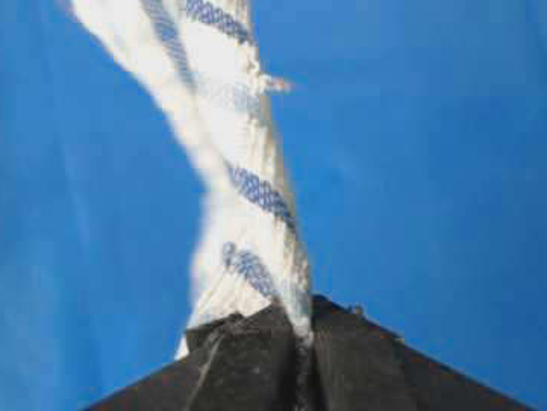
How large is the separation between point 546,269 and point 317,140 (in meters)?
0.141

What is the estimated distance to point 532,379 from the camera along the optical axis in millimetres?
499

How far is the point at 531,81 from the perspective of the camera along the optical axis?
55.2 cm

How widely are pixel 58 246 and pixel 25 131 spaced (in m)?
0.068

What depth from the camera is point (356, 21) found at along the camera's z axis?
56.0cm

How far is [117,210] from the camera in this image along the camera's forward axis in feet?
1.734

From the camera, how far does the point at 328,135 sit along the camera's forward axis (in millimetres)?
542

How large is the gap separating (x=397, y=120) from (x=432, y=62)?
0.130 ft

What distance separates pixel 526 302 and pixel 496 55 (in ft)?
0.464

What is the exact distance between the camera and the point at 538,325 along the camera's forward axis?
509 mm

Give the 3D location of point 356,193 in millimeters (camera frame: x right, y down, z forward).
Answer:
(45, -7, 532)

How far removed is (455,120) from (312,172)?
8.4 centimetres

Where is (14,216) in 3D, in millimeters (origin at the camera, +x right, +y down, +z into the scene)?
(-137, 6, 526)

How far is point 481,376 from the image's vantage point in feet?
1.636

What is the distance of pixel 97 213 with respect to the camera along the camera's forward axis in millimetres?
528

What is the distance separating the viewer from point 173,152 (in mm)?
538

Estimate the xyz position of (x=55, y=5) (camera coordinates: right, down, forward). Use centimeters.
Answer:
(-11.9, -10.9, 55.3)

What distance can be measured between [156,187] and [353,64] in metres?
0.129
